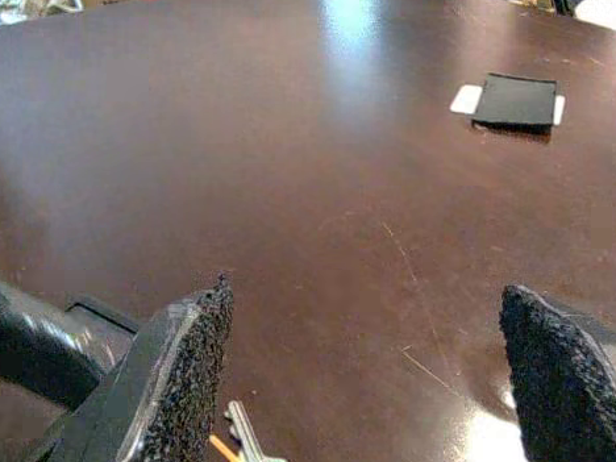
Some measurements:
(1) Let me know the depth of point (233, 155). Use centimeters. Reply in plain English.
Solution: Maybe 38.9 cm.
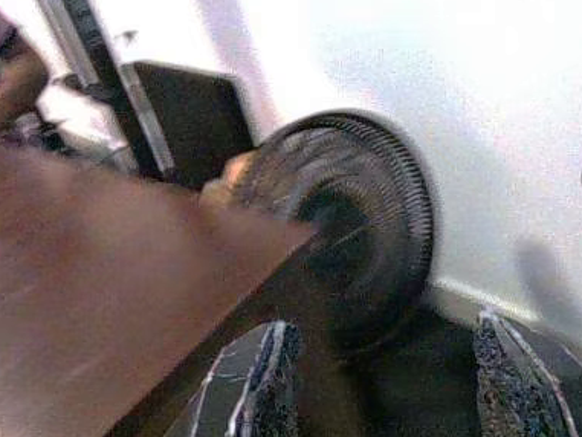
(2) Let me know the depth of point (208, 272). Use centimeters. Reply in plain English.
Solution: Maybe 42.6 cm.
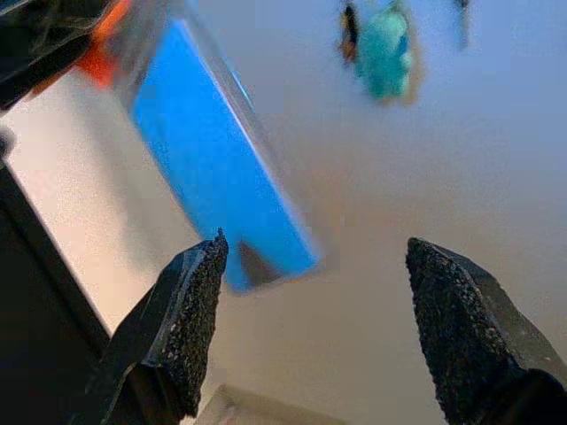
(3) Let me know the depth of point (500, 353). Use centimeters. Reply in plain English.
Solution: Maybe 6.8 cm.
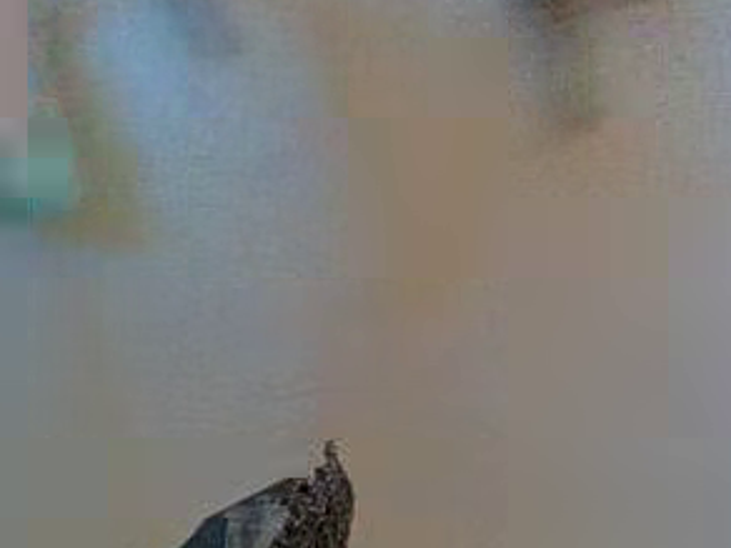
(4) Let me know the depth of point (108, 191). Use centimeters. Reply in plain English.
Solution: Maybe 36.1 cm.
